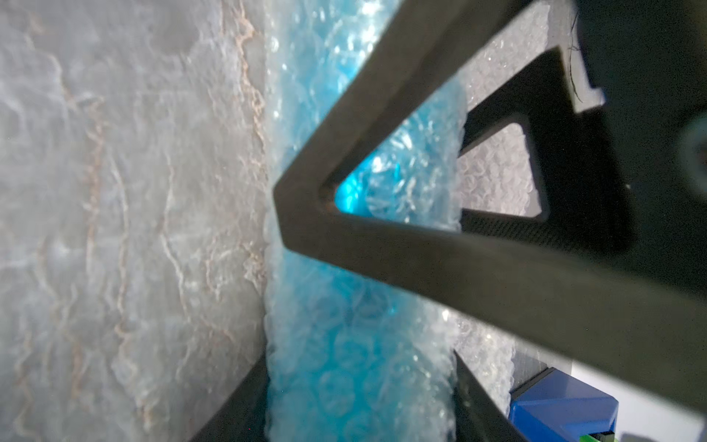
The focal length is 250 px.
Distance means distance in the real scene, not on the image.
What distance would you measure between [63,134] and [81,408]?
72 millimetres

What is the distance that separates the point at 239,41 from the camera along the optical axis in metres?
0.089

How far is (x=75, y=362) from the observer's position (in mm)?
70

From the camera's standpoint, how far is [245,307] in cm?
9.6

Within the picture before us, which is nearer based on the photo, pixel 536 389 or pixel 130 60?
pixel 130 60

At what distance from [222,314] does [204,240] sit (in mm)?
27

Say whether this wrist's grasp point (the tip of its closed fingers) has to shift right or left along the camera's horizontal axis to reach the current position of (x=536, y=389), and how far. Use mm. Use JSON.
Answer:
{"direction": "right", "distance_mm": 204}

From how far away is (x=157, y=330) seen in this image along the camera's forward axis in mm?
81

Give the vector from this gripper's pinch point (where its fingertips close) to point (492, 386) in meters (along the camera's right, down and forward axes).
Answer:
(0.129, 0.097, 0.135)

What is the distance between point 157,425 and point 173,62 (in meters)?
0.111

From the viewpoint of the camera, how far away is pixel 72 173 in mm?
67

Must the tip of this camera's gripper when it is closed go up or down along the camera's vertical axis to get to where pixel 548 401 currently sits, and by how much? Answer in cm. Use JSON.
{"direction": "down", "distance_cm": 13.3}

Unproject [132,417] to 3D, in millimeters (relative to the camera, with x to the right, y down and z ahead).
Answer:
(-70, 59, 79)

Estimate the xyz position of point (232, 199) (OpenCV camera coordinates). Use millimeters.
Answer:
(-44, -6, 91)

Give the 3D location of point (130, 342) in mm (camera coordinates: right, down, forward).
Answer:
(-70, 37, 77)

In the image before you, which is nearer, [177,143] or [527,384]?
[177,143]

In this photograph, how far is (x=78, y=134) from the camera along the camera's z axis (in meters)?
0.067

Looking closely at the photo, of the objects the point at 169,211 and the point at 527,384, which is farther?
the point at 527,384

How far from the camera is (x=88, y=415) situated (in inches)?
2.86

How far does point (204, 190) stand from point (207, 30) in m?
0.050

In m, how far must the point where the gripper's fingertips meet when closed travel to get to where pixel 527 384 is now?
0.302

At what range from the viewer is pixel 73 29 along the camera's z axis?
2.58 inches

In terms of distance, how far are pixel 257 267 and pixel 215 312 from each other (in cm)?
2.0

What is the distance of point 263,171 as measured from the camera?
97mm
